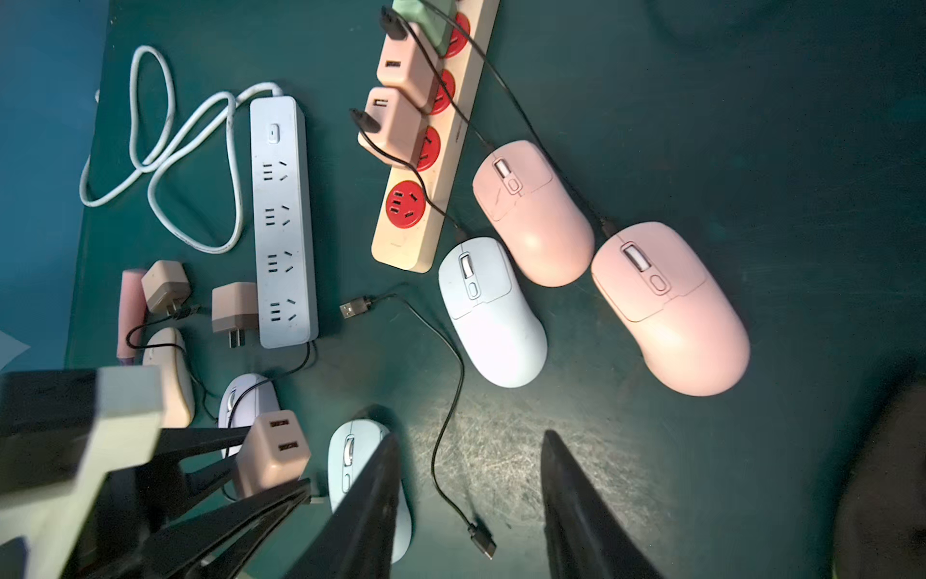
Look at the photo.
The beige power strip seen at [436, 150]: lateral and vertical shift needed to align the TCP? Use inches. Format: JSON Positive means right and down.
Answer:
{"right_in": -1.1, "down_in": -2.1}
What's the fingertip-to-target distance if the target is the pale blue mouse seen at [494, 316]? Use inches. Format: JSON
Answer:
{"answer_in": 5.5}
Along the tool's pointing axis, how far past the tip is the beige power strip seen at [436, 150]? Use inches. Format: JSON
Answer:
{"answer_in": 8.6}
